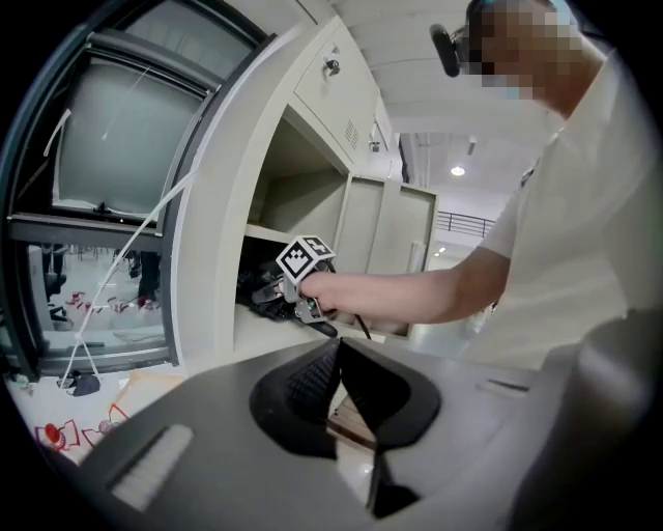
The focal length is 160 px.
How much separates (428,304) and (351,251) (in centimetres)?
23.8

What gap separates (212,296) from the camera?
0.179 meters

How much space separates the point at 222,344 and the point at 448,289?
360 millimetres

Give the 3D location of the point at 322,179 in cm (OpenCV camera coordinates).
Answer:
(-3.3, -27.0, 46.3)

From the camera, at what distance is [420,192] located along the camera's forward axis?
0.379m

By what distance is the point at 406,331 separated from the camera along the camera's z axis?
0.387 metres

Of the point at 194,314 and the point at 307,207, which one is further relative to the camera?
the point at 307,207

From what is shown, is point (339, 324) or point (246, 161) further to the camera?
point (339, 324)

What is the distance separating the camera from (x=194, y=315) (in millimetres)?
199

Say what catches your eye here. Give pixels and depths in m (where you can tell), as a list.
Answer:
- umbrella (268, 309): 0.327 m
- window (124, 136)

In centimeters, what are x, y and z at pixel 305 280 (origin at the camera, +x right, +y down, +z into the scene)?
(-5.3, 3.1, 29.2)

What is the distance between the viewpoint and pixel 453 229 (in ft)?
16.798

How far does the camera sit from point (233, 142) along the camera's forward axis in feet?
0.592

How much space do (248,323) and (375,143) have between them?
0.648 metres

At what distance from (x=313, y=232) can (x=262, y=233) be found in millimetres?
231

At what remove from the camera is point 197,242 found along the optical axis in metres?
0.198

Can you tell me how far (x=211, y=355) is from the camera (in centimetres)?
18.4

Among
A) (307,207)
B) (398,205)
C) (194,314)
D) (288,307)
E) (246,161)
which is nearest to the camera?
(246,161)
